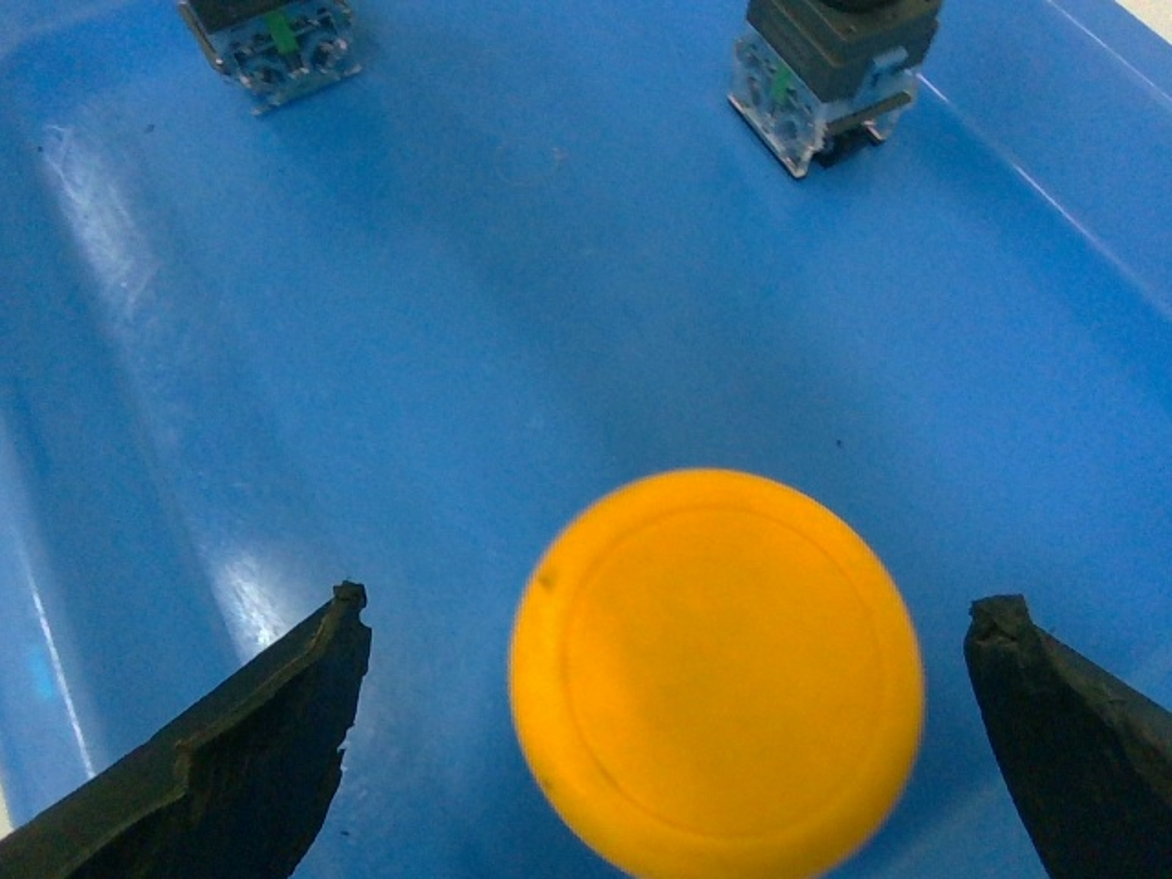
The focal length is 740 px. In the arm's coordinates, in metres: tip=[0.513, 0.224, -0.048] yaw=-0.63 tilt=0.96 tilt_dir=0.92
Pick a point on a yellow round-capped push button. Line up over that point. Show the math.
Yellow round-capped push button: pixel (716, 669)
Spot straight below the gripper: (658, 622)
Offset right in the picture ≈ 0.002 m
Offset up in the picture ≈ -0.011 m
Picture right, in the arm's axes = (cos(yaw), sin(yaw)) = (cos(-0.63), sin(-0.63)) = (0.808, -0.589)
Picture up, in the arm's axes = (-sin(yaw), cos(yaw)) = (0.589, 0.808)
Move = offset right × picture right + offset up × picture up = 0.002 × (0.808, -0.589) + (-0.011) × (0.589, 0.808) = (-0.005, -0.010) m
Target = tip + move = (0.513, 0.224) + (-0.005, -0.010) = (0.508, 0.214) m
Length of the move = √((-0.005)² + (-0.010)²) = 0.011 m
Lined up to begin with (within 0.02 m)? 0.011 < 0.02, so yes
